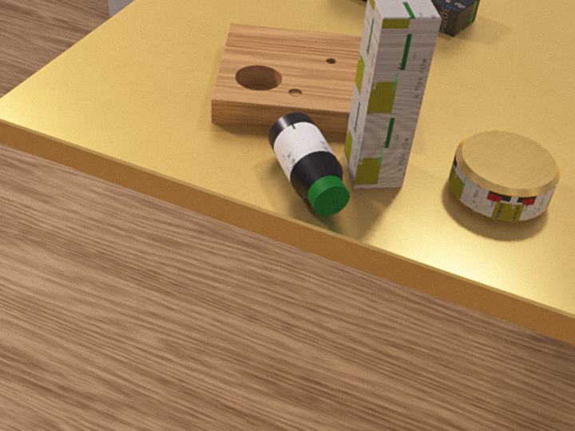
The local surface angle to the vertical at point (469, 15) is 0°.
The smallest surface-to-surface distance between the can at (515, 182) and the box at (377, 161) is 4.0 cm.
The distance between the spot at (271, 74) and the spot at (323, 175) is 17.7 cm.
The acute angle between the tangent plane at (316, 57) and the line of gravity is 90°.
